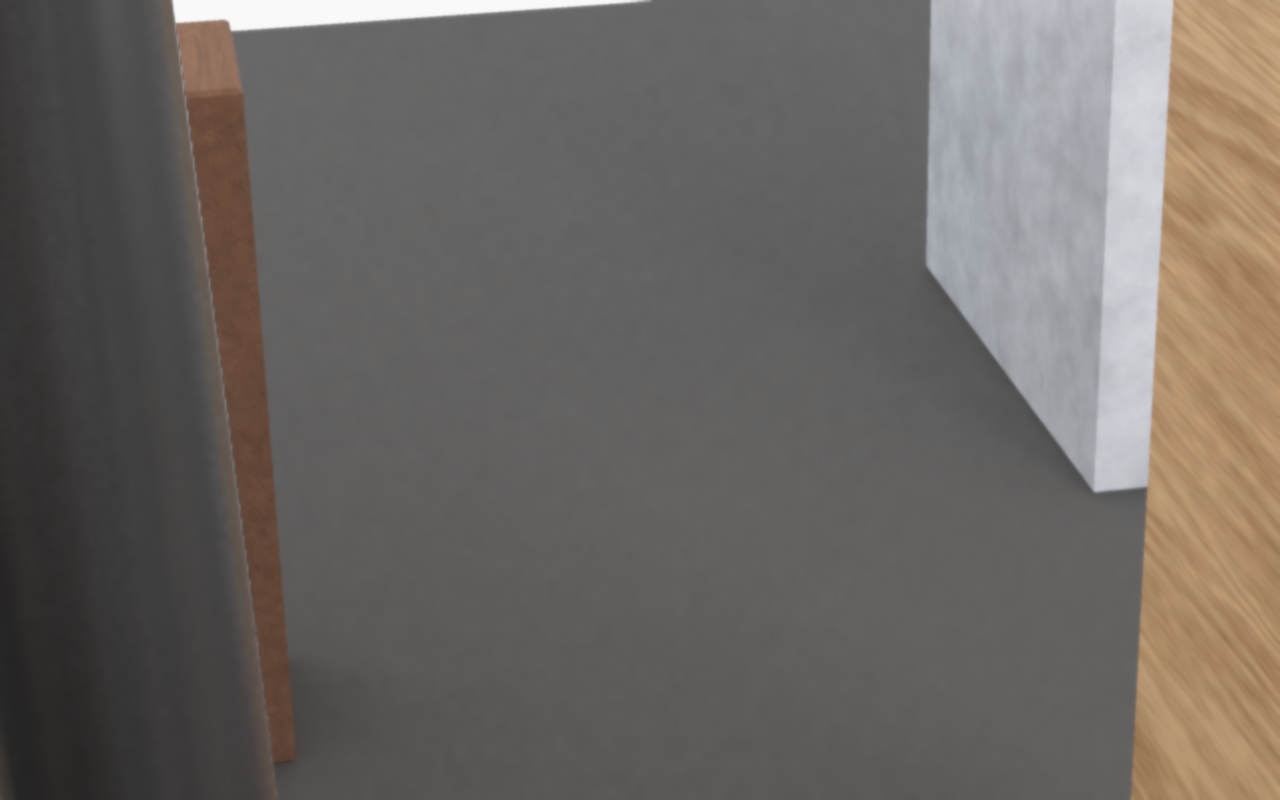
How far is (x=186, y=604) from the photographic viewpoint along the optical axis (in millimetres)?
492

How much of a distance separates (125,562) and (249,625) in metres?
0.033

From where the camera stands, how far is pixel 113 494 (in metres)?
0.480

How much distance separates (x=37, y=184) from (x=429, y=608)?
7.843 feet

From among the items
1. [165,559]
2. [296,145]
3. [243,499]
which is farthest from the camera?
[296,145]

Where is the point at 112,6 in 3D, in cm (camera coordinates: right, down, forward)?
(-8.1, -6.0, 45.6)

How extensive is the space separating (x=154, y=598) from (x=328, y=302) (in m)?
3.086

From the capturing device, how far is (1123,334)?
2.961 meters

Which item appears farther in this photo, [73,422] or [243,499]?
[243,499]

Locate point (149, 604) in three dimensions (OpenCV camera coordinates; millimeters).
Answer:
(-81, 34, 488)

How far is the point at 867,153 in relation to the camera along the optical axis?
4.006 m

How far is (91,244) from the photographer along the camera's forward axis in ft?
1.525

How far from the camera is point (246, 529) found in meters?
2.480

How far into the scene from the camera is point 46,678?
0.491 metres

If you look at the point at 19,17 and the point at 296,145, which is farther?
the point at 296,145

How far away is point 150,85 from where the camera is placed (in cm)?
46.5

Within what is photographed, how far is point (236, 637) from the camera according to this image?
1.655ft

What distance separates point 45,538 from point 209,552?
1.10 inches

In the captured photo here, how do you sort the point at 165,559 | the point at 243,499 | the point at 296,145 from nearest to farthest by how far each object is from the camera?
the point at 165,559
the point at 243,499
the point at 296,145

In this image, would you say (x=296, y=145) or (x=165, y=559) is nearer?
(x=165, y=559)

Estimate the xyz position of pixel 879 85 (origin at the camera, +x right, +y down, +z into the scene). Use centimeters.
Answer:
(34.5, -45.3, 427.5)

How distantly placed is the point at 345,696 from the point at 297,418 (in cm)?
62.6

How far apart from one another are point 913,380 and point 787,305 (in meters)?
0.263
